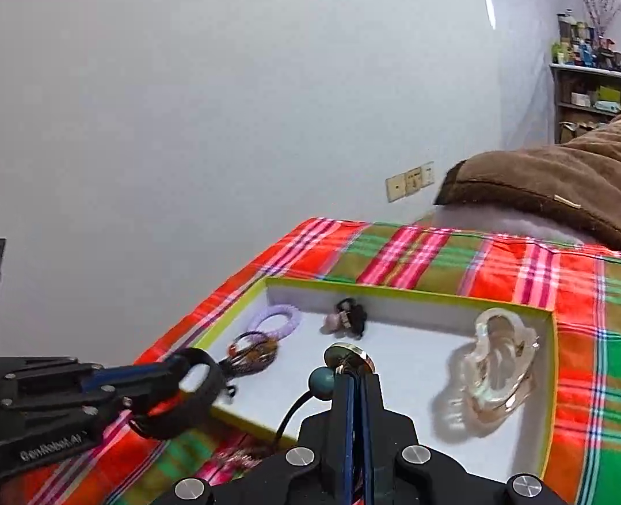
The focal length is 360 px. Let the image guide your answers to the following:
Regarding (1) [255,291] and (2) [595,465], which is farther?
(1) [255,291]

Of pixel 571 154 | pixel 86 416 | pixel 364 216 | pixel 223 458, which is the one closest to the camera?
pixel 86 416

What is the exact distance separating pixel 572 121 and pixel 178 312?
236.7cm

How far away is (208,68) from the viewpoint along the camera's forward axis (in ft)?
2.635

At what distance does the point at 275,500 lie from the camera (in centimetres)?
5.9

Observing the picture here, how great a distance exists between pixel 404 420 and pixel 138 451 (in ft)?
0.861

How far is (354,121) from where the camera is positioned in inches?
42.24

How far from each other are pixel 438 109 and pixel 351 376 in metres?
1.363

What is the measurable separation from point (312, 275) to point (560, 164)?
0.436 meters

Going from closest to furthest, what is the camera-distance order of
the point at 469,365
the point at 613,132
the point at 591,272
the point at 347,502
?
the point at 347,502 < the point at 469,365 < the point at 591,272 < the point at 613,132

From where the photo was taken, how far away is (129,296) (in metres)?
0.870

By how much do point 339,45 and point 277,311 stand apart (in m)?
0.928

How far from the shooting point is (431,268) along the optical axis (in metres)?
0.345

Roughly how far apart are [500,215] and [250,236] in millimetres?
720

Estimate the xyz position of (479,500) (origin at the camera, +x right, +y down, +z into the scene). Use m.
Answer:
(0.035, 0.053, 0.056)

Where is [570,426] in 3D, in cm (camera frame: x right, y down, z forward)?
(16.7, 10.9, 16.2)

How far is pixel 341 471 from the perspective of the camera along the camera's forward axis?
0.069 metres

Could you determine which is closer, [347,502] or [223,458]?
[347,502]

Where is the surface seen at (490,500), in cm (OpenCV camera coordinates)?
(3.8, 5.3, 5.5)

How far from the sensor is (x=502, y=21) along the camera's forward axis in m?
1.266

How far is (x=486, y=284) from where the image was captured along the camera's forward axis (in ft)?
0.977

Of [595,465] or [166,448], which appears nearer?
[595,465]

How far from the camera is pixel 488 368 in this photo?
19.4 cm
